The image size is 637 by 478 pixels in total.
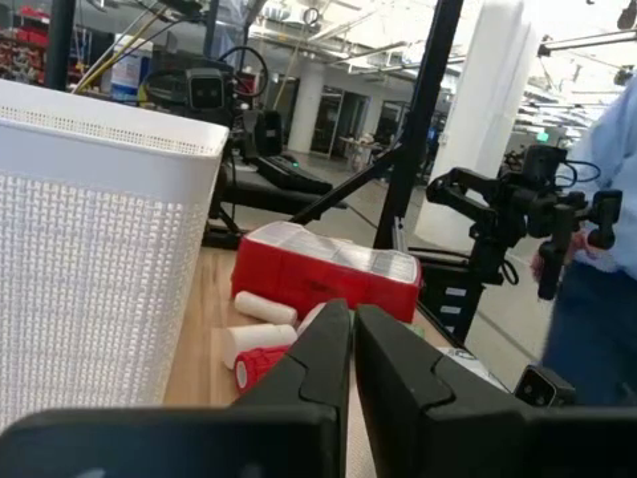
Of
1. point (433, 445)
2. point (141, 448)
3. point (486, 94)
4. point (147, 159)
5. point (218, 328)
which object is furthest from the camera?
point (486, 94)

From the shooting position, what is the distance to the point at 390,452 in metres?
0.073

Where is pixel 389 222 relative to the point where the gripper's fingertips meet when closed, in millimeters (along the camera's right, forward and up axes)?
(120, 676, 50)

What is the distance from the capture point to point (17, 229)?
7.11 inches

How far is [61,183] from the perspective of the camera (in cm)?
17.7

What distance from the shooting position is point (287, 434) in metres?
0.035

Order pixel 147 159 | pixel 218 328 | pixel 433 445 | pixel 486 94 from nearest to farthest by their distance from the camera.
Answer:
1. pixel 433 445
2. pixel 147 159
3. pixel 218 328
4. pixel 486 94

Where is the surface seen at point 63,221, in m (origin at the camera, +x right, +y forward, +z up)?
(-0.110, 0.183, 0.008)

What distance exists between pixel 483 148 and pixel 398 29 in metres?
1.686

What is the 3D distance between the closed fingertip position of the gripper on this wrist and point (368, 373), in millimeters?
24

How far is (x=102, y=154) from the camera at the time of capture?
17.5 centimetres

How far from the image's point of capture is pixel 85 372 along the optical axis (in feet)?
0.694

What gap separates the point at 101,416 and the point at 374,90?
452.9cm

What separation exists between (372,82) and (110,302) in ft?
14.450

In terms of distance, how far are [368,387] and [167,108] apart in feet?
1.730

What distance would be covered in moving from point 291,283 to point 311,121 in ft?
13.096

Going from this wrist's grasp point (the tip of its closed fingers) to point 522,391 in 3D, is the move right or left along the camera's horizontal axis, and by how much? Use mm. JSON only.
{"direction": "right", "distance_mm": 159}

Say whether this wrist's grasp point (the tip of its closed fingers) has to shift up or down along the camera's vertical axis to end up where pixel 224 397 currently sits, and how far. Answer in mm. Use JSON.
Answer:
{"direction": "down", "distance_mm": 105}

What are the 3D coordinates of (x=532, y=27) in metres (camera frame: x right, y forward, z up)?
(1.600, 3.214, 1.582)

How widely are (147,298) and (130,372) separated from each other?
0.044m

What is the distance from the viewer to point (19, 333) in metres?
0.199

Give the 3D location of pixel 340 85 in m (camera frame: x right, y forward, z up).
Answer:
(0.214, 4.246, 1.511)

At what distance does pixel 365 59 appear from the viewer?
4.273 metres

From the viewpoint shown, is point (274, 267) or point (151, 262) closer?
point (151, 262)

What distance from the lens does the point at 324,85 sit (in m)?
4.228

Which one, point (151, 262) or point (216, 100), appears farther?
point (216, 100)

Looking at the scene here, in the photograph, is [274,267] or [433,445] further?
[274,267]
